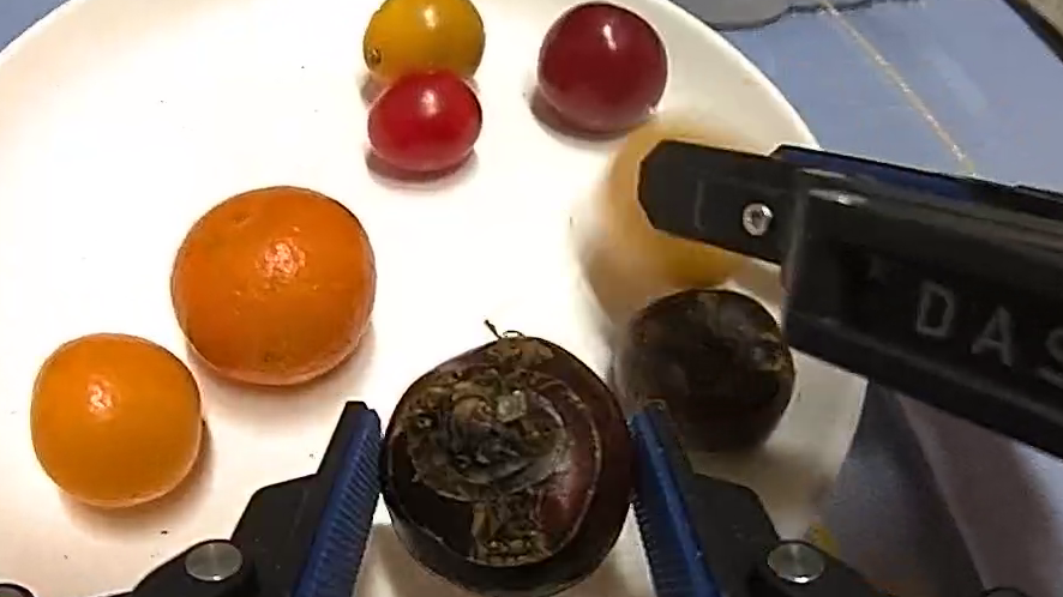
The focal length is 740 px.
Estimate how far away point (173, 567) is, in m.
0.074
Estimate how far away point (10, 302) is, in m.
0.161
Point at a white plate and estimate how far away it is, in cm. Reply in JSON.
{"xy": [202, 77], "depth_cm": 22.7}
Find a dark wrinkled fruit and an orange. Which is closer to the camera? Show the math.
Dark wrinkled fruit: at (509, 450), depth ~ 10.7 cm
Orange: at (275, 277), depth ~ 14.2 cm
Compare the depths: 10.7 < 14.2
Closer to the camera: dark wrinkled fruit
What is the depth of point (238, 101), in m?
0.226
